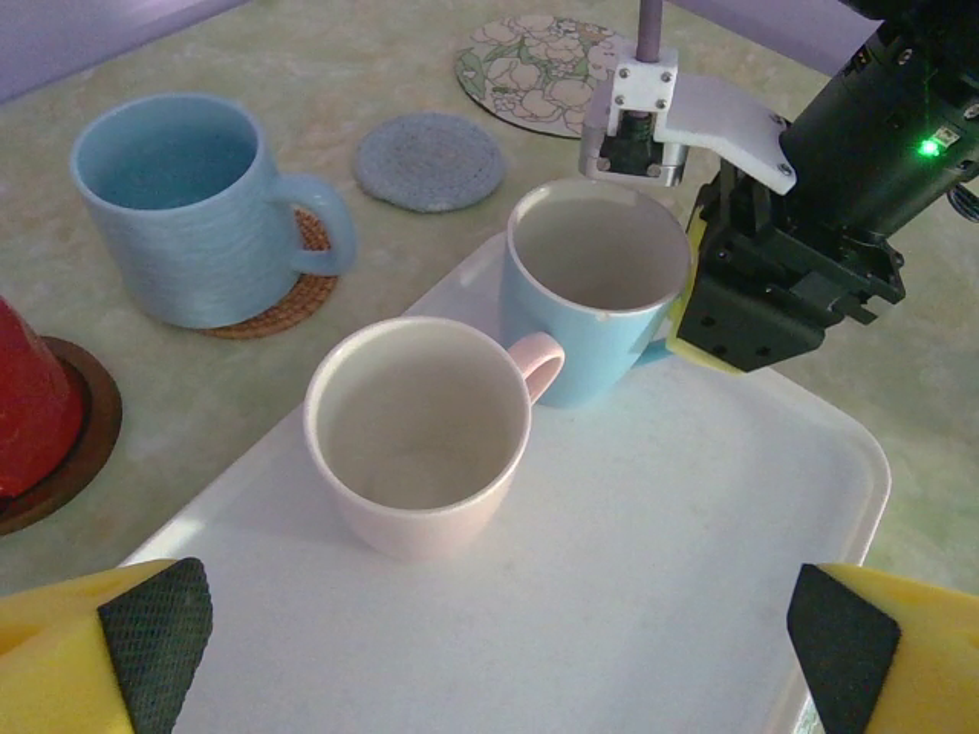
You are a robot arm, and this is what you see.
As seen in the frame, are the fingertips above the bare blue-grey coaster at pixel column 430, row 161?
No.
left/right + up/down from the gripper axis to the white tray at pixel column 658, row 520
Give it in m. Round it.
Move 0.08 metres right and 0.15 metres down.
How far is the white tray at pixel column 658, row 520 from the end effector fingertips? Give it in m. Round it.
I estimate 0.23 metres.
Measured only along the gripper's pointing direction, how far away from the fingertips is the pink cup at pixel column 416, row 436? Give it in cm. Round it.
Close to 17 centimetres.
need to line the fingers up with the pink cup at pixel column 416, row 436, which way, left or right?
Left, as far as I can tell.
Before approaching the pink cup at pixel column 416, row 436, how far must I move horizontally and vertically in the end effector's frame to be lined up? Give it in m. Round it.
Go 0.04 metres left and 0.10 metres down.
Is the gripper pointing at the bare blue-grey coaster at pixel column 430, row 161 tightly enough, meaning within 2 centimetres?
no
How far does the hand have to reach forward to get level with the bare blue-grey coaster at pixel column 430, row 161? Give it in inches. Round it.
It's 15 inches.
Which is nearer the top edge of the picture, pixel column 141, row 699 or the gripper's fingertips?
The gripper's fingertips are closer to the top edge than pixel column 141, row 699.
